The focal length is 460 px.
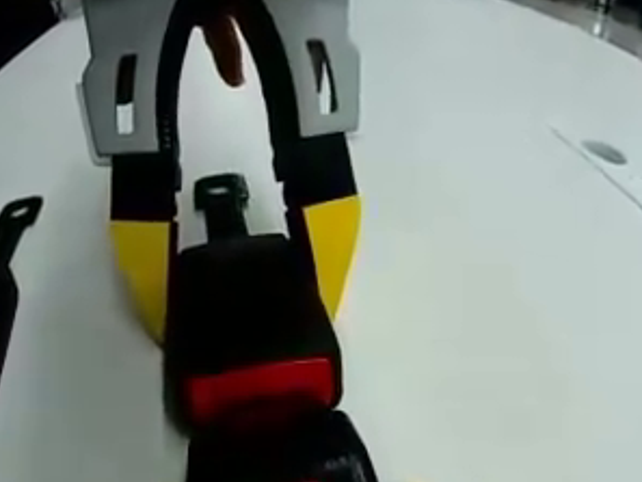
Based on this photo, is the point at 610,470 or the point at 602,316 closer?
the point at 610,470

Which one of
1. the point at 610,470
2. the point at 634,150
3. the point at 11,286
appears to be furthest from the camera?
the point at 634,150

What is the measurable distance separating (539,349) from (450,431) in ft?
0.187

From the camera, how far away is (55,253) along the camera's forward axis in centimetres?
19.9

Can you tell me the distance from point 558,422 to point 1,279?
0.226 meters

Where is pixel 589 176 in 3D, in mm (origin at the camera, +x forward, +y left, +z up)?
(290, -195, 52)

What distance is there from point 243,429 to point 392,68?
408mm

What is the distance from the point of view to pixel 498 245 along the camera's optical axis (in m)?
0.217

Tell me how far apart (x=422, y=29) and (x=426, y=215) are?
0.485 meters

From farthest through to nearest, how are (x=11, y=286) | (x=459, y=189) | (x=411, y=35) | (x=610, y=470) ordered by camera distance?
1. (x=411, y=35)
2. (x=459, y=189)
3. (x=11, y=286)
4. (x=610, y=470)

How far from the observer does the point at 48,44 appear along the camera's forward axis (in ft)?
2.120

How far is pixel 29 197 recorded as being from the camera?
232 mm

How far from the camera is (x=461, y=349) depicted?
0.165 m

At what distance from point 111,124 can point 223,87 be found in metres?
0.262

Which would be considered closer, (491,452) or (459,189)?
(491,452)

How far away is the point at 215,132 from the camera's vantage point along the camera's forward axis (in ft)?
1.004

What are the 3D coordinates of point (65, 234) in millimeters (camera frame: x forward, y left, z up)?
(212, 132, 6)

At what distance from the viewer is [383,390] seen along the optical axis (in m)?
0.149

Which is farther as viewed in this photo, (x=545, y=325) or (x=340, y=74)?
(x=545, y=325)

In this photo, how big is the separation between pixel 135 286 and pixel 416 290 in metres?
0.112

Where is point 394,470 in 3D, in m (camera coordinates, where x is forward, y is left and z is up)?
(0.125, -0.024, -0.069)

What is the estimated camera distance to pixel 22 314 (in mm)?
166

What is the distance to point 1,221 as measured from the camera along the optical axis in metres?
0.214
